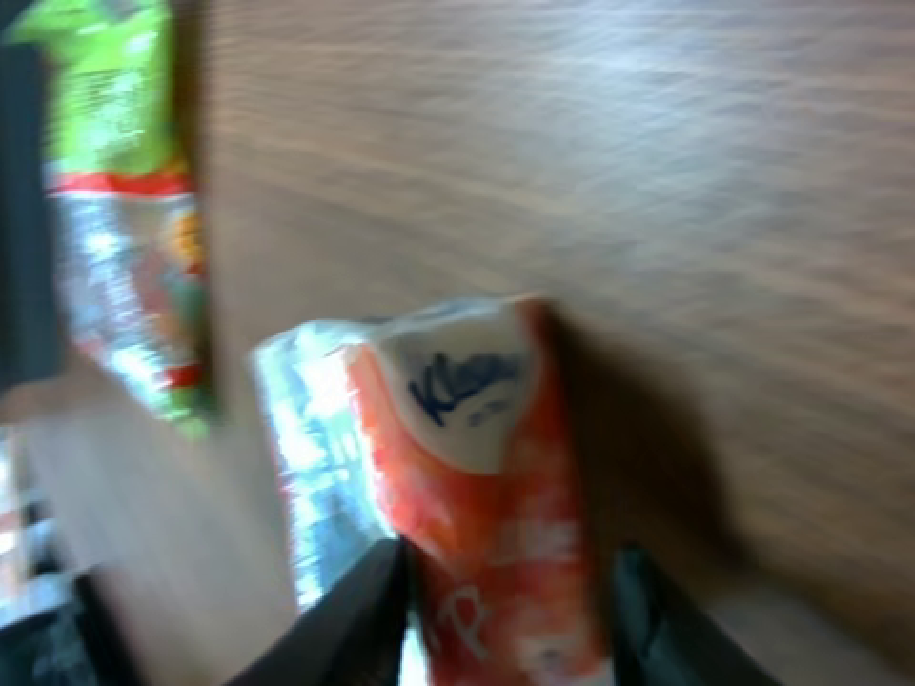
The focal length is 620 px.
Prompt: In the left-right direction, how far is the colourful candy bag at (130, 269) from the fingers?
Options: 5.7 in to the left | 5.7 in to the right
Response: 5.7 in to the left

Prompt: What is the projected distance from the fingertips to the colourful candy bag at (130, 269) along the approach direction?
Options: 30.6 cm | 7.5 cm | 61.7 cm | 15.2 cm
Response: 15.2 cm

